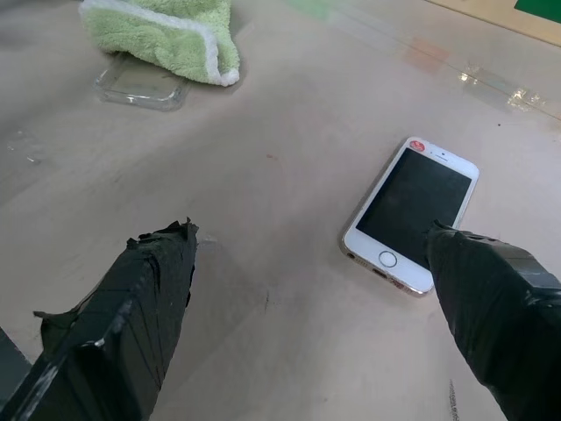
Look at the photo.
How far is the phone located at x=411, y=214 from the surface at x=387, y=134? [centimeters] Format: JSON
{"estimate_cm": 6.6}
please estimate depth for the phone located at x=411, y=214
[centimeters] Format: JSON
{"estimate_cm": 19.6}
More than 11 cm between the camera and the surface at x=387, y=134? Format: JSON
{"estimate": true}
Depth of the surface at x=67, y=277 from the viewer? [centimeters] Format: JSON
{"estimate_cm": 15.0}
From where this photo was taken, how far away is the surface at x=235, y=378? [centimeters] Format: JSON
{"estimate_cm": 13.5}
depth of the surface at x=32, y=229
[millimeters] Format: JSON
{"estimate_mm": 164}
